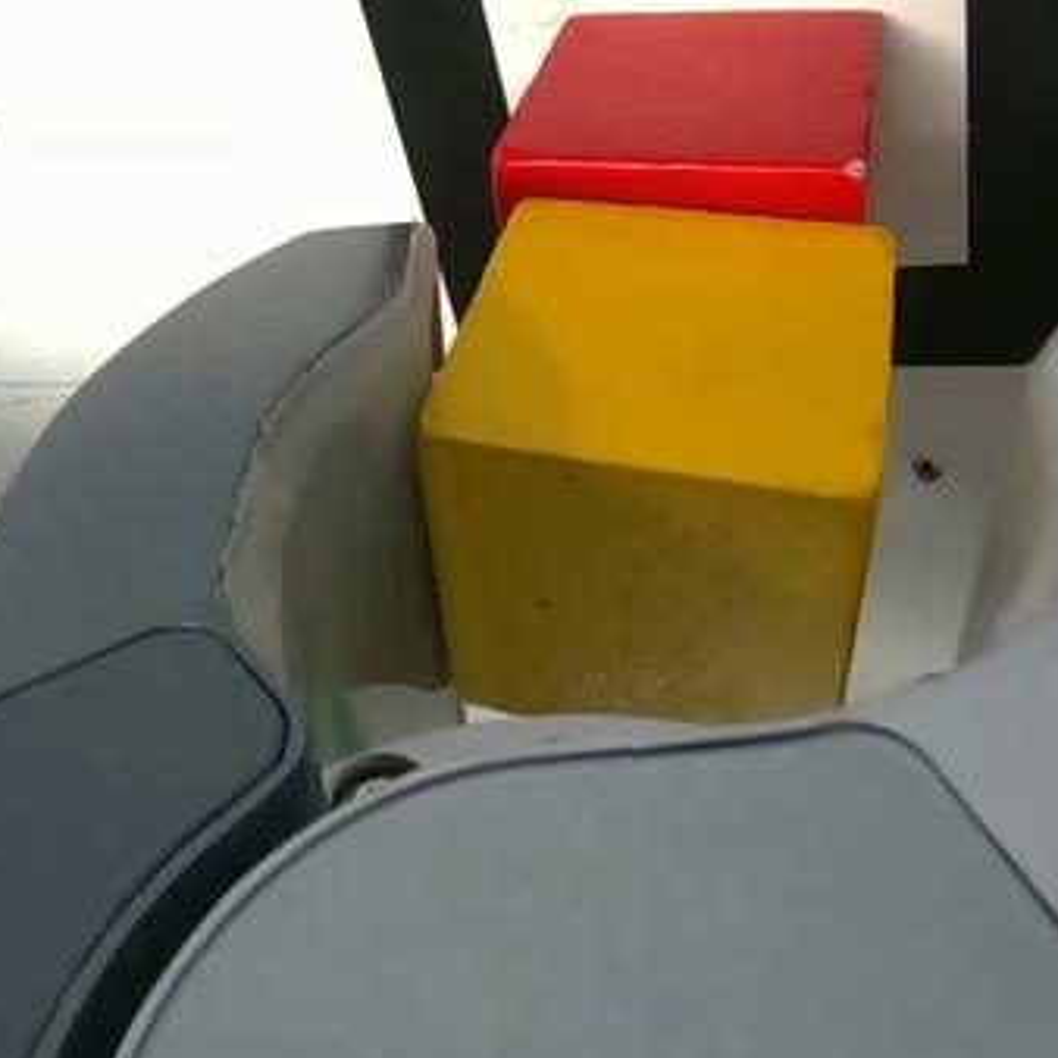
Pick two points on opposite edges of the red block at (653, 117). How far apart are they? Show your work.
Physical span ~ 4.0 cm
Opposite edges: (510, 120), (873, 114)
Span in pixels = sqrt((873 - 510)**2 + (120 - 114)**2) = 363 px
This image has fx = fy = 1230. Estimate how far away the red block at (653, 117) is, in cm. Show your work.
Depth = focal length * physical span / span in pixels = 1230 * 4.0 / 363 = 13.6 cm
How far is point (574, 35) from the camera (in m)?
0.160
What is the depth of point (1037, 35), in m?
0.148
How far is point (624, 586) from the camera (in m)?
0.111
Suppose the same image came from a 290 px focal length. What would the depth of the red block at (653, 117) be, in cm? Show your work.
Depth = focal length * physical span / span in pixels = 290 * 4.0 / 363 = 3.2 cm
